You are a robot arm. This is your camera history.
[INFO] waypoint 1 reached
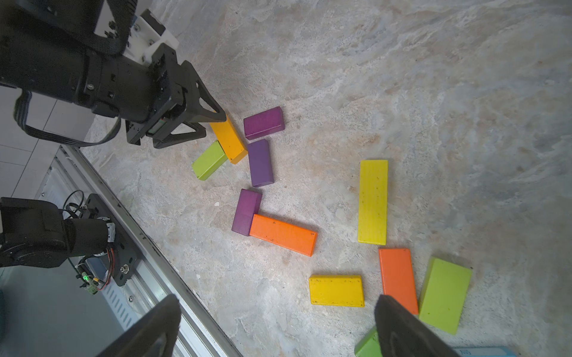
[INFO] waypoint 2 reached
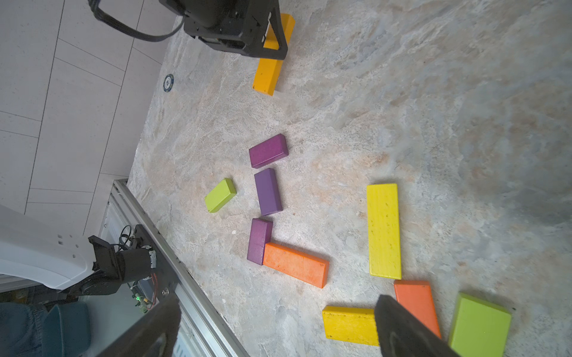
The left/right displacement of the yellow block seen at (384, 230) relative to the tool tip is 11 cm to the right.
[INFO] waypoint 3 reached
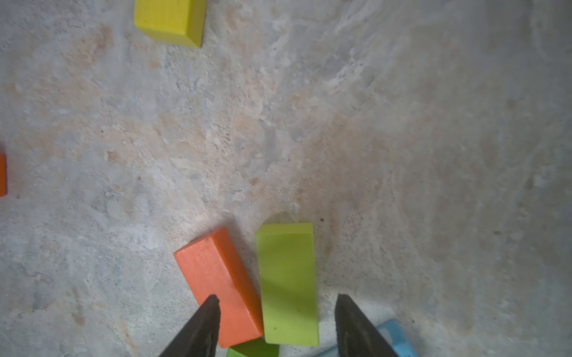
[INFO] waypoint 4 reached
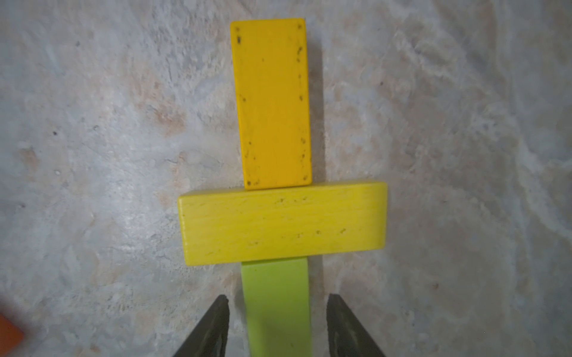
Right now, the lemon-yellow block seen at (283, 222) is 4 cm from the gripper tips.
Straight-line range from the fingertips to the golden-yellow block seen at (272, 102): 9 cm.
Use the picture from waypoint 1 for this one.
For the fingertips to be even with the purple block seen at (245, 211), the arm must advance 18 cm.
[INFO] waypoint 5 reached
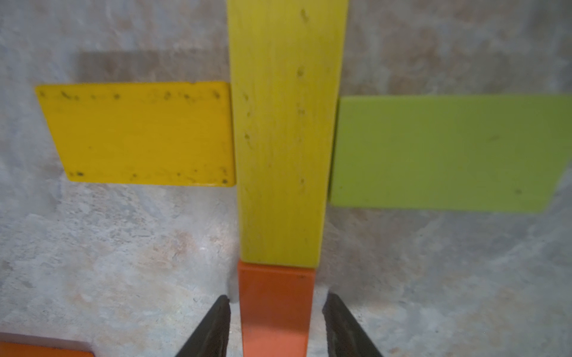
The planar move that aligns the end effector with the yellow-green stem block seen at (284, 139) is 0 cm to the right and 7 cm up.
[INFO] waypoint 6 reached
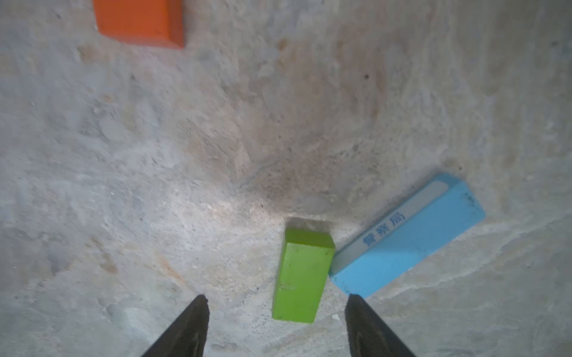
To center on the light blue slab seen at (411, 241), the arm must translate right.
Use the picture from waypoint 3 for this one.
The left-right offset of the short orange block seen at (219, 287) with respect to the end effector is 3 cm to the left.
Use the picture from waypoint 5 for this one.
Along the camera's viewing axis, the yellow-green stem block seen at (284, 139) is 6 cm out.
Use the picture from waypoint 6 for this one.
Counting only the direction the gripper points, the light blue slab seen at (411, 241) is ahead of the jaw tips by 3 cm.
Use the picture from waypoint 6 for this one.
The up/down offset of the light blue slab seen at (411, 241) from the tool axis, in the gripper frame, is 1 cm up.
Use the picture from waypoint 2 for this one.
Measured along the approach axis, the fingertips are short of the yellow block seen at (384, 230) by 11 cm.
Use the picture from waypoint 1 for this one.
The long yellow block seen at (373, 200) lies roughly 18 cm from the fingertips.
